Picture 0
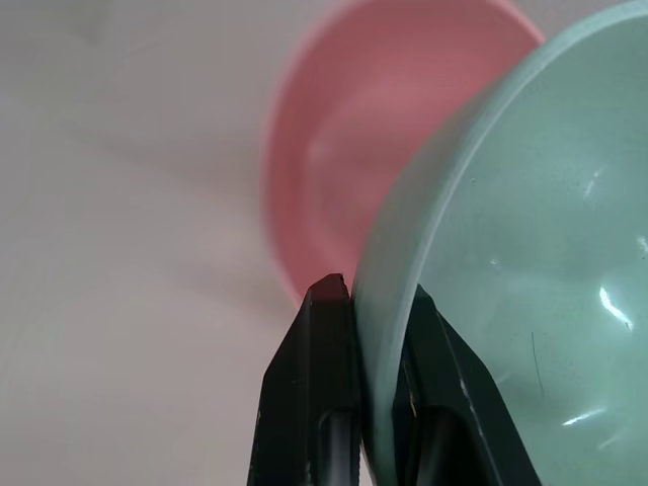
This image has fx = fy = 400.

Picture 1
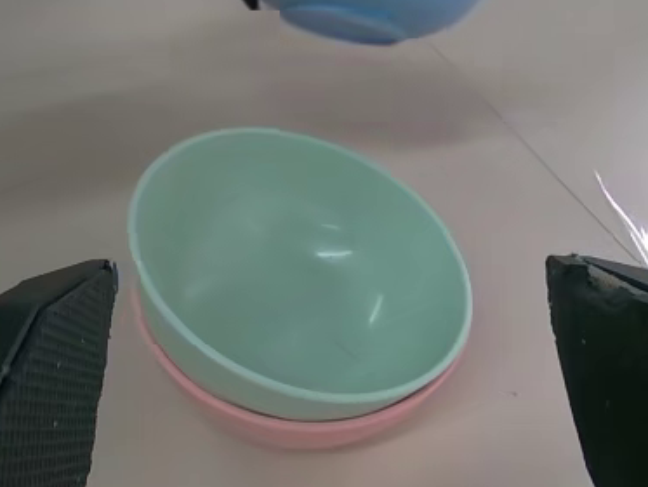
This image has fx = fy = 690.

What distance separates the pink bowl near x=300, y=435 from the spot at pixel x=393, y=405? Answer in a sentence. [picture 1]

The segment joining the pink bowl near x=300, y=435 and the spot at pixel x=393, y=405 has a length of 3.3 cm.

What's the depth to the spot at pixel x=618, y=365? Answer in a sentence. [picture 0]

The spot at pixel x=618, y=365 has a depth from the camera of 13.2 cm.

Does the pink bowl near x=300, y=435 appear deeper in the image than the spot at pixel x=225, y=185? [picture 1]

no

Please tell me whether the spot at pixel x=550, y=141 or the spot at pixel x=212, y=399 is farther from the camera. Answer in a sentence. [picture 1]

Of the pair the spot at pixel x=550, y=141 and the spot at pixel x=212, y=399, the one farther out is the spot at pixel x=550, y=141.

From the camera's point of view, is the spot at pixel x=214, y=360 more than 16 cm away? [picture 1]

yes

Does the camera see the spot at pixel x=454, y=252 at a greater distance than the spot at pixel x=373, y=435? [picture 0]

yes

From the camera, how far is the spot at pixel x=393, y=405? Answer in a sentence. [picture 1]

The spot at pixel x=393, y=405 has a depth from the camera of 22.6 cm.

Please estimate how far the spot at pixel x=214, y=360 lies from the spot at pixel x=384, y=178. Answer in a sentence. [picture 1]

Taking depth into account, the spot at pixel x=214, y=360 and the spot at pixel x=384, y=178 are 12.0 cm apart.

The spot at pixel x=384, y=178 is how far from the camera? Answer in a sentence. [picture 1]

Measured from the camera, the spot at pixel x=384, y=178 is 29.2 cm away.

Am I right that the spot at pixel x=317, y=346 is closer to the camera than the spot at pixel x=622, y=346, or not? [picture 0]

yes

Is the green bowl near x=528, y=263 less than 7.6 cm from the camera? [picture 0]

no

